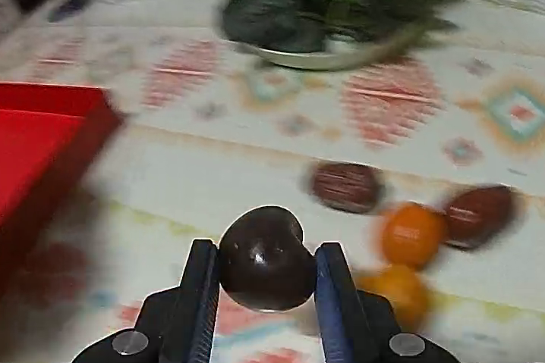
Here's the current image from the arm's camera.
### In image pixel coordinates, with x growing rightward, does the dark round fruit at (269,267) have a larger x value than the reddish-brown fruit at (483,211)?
no

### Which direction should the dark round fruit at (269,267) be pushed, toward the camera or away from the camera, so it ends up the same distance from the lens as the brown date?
away from the camera

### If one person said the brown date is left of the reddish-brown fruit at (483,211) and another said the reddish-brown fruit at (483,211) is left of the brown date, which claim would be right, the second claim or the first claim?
the first claim

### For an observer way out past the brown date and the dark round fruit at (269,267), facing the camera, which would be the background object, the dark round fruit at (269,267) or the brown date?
the dark round fruit

